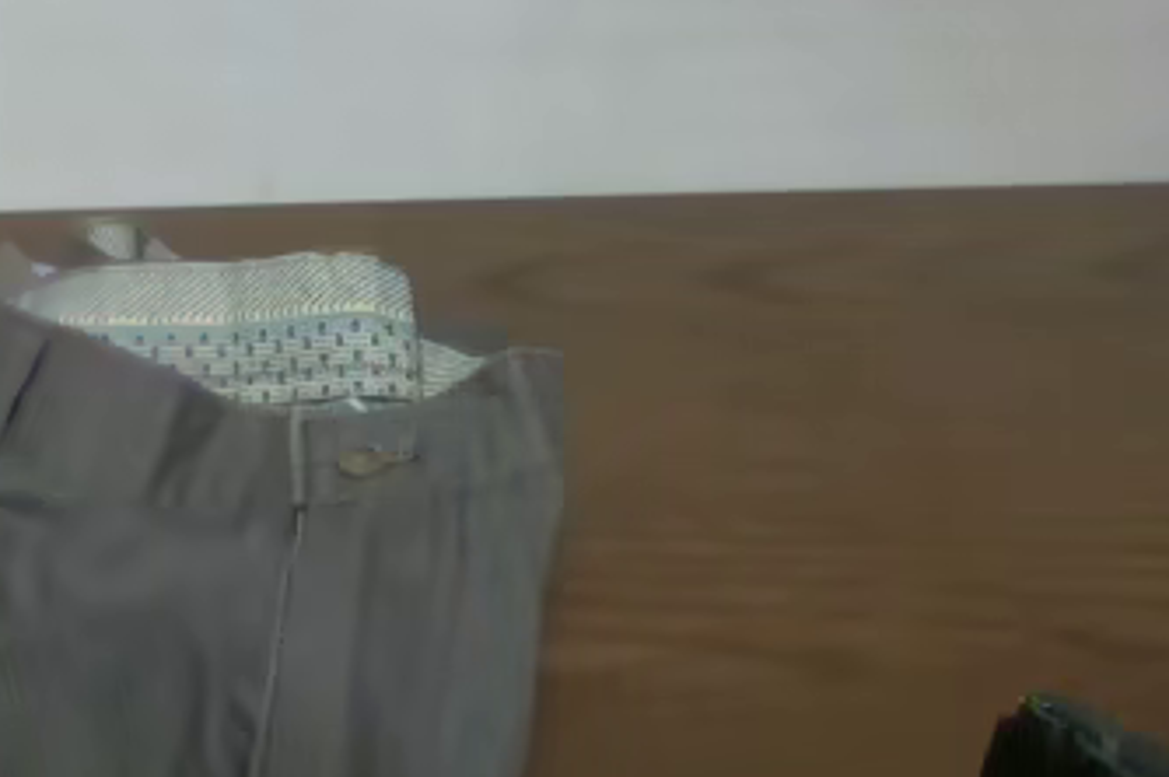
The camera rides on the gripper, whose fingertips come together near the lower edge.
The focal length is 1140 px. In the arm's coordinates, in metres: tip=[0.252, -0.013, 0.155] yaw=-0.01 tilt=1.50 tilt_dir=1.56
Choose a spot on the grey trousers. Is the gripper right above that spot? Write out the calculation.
Grey trousers: pixel (183, 596)
Going straight down, the gripper lands: below the picture
Error right in the picture ≈ -0.068 m
Error up in the picture ≈ 0.155 m
Picture right, in the arm's axes = (cos(yaw), sin(yaw)) = (cos(-0.01), sin(-0.01)) = (1.000, -0.010)
Picture up, in the arm's axes = (-sin(yaw), cos(yaw)) = (0.010, 1.000)
Move = error right × picture right + error up × picture up = -0.068 × (1.000, -0.010) + 0.155 × (0.010, 1.000) = (-0.066, 0.156) m
New position = tip + move = (0.252, -0.013) + (-0.066, 0.156) = (0.186, 0.143) m
Length of the move = √((-0.066)² + 0.156²) = 0.169 m
Lined up (within 0.02 m)? 0.169 ≥ 0.02, so no
